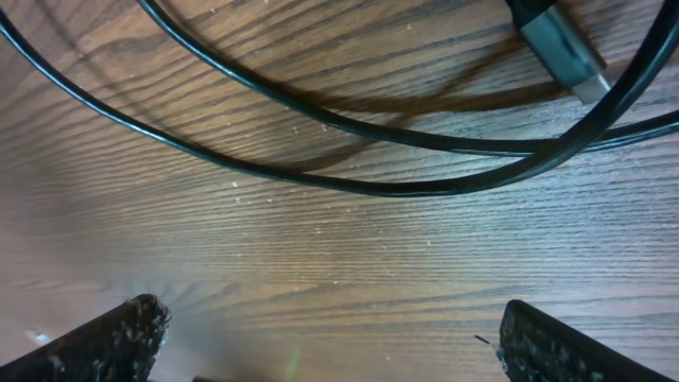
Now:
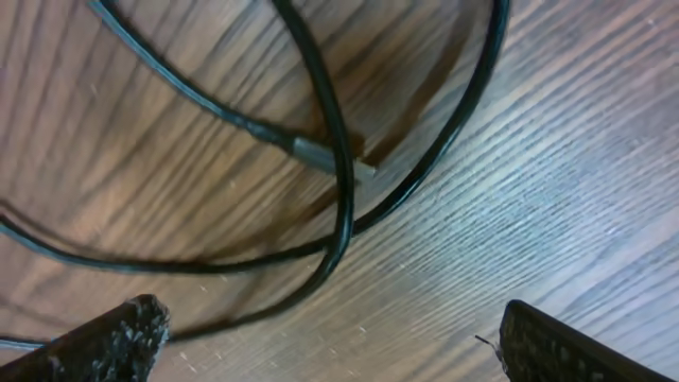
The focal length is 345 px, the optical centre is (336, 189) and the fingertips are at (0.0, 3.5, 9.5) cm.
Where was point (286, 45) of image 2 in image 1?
out of view
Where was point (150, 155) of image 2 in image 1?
out of view
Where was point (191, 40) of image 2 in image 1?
out of view
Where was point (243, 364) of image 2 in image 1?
[289, 216]
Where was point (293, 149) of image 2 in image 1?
[527, 22]
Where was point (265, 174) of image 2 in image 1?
[456, 35]
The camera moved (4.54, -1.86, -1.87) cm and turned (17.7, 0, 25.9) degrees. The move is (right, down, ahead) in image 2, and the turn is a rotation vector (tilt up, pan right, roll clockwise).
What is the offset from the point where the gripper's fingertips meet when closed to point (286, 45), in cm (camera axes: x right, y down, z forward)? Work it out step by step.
Match in image 1: out of view, so can't triangulate
Depth by eye ~ 10.8 cm
Right of the camera = (x - centre x) * depth / focal length = (286 - 336) * 10.8 / 345 = -1.6 cm
Down from the camera = (y - centre y) * depth / focal length = (45 - 189) * 10.8 / 345 = -4.5 cm
From the fingertips = (right, down, depth) - fingertips = (-1.6, -4.5, 10.8) - (0.0, 3.5, 9.5) = (-1.6, -8.0, 1.3) cm
Between the fingers? no
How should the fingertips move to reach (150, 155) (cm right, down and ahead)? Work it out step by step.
Match in image 1: out of view, so can't triangulate
Depth by eye ~ 12.9 cm
Right of the camera = (x - centre x) * depth / focal length = (150 - 336) * 12.9 / 345 = -7.0 cm
Down from the camera = (y - centre y) * depth / focal length = (155 - 189) * 12.9 / 345 = -1.3 cm
From the fingertips = (right, down, depth) - fingertips = (-7.0, -1.3, 12.9) - (0.0, 3.5, 9.5) = (-7.0, -4.8, 3.4) cm
Between the fingers? no
